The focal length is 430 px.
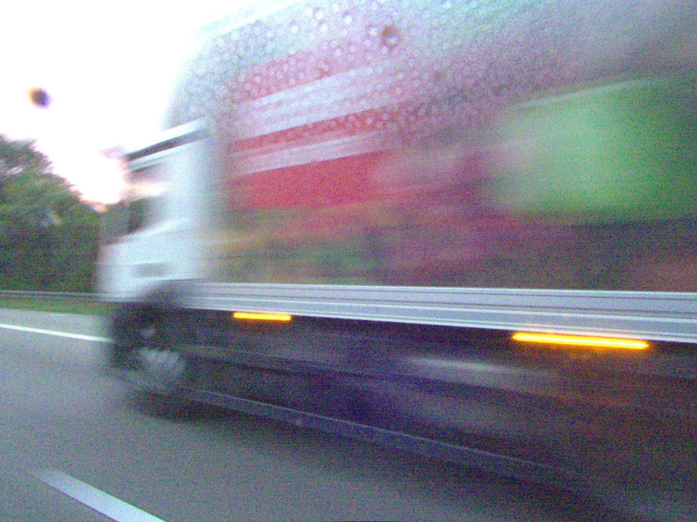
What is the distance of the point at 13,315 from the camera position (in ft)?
54.2

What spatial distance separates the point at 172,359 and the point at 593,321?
152 inches

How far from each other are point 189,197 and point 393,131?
2.55 meters

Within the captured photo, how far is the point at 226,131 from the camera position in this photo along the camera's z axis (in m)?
4.20

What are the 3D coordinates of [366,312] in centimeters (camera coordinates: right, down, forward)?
(12, 35, 297)

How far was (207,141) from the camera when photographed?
169 inches

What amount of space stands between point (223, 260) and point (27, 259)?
113 feet

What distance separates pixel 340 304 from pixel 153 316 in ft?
8.66

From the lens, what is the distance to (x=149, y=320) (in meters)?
4.73

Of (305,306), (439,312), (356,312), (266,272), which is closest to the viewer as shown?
(439,312)

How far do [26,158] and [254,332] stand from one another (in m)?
41.2

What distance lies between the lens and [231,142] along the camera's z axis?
160 inches

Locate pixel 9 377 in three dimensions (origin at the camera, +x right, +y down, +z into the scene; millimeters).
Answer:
(-5065, 1686, 6546)

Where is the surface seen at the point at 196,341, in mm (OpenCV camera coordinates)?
(-1491, 760, 4242)

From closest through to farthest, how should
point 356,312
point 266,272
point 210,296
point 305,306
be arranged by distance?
1. point 356,312
2. point 305,306
3. point 266,272
4. point 210,296

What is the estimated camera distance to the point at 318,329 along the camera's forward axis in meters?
3.54

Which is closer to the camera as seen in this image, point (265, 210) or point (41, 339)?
point (265, 210)

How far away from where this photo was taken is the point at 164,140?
14.6ft

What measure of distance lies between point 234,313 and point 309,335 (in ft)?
2.36

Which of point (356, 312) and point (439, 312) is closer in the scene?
point (439, 312)

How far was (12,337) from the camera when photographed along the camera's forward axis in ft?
35.0

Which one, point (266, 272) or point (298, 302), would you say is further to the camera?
point (266, 272)

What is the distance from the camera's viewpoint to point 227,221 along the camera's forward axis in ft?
13.4
